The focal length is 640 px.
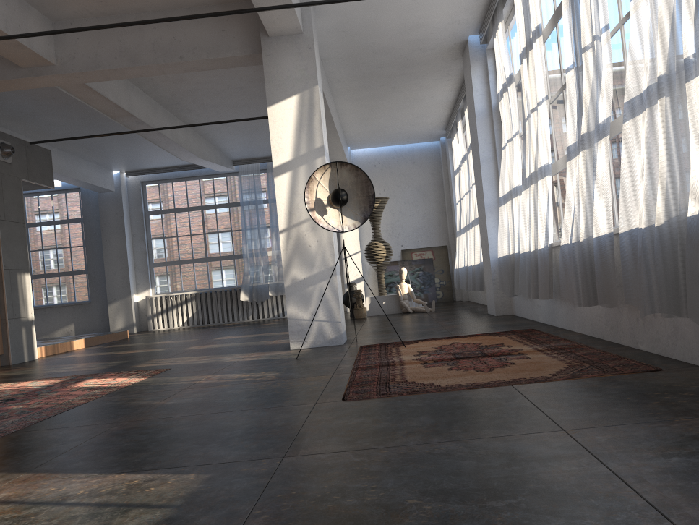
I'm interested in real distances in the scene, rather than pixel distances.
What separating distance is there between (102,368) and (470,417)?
543cm

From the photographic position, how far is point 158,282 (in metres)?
16.2

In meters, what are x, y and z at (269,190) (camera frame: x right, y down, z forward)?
(-1.95, -1.76, 15.86)

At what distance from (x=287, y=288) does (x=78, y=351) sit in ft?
17.1

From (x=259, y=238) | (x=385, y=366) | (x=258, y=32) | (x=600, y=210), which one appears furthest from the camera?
(x=259, y=238)

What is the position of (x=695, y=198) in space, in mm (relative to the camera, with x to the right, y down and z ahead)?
(1693, -313, 3059)

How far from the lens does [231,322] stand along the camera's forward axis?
15.8 metres

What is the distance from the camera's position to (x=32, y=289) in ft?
53.9

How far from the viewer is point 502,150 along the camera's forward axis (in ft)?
27.6

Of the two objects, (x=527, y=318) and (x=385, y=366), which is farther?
(x=527, y=318)

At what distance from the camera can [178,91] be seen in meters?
10.3

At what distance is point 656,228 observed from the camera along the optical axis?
333cm

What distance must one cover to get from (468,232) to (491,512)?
10.7m

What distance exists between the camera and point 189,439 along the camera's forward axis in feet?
9.94

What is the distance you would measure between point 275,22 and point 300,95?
0.78 metres

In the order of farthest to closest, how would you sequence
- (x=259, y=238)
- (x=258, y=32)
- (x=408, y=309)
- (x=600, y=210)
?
(x=259, y=238), (x=408, y=309), (x=258, y=32), (x=600, y=210)

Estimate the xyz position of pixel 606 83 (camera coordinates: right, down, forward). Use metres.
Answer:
(1.78, -1.24, 4.36)

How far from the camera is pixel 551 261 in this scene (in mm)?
6281

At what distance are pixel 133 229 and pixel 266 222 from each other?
3358 millimetres

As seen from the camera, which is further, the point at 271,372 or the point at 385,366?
the point at 271,372

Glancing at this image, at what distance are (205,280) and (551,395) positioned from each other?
13844 mm

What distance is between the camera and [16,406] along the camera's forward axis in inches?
187

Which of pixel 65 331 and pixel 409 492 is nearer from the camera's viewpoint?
pixel 409 492
